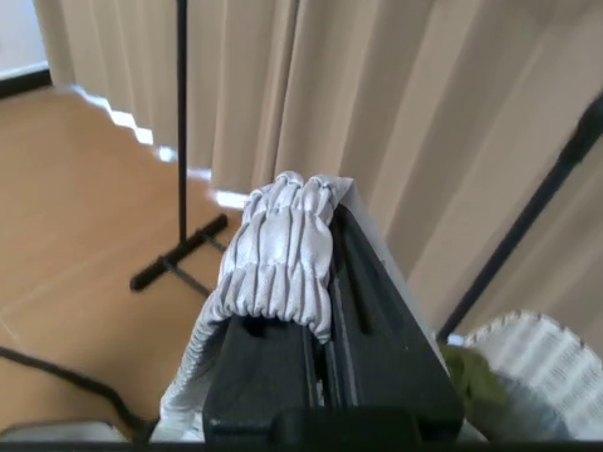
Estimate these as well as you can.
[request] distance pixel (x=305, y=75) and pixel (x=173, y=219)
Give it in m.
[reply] 0.620
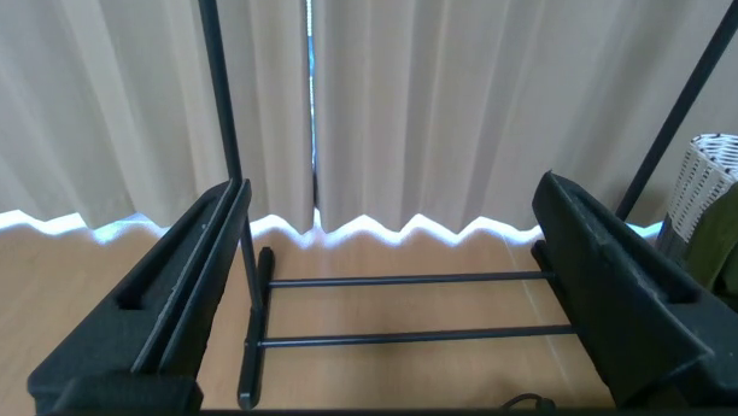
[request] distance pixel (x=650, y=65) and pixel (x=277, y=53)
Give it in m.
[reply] 0.780
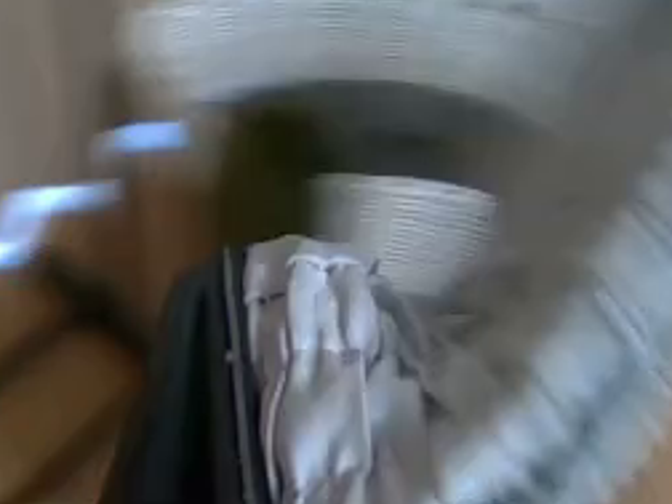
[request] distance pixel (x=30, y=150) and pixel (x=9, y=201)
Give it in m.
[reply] 0.082
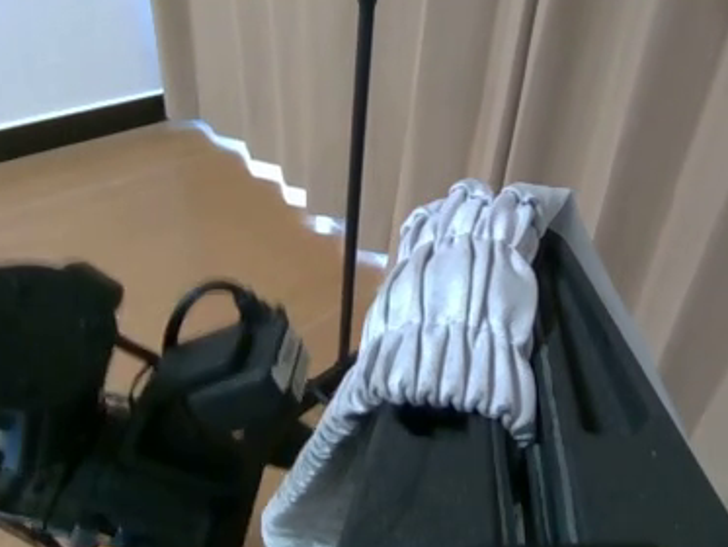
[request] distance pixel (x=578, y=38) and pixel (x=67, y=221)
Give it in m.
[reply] 1.279
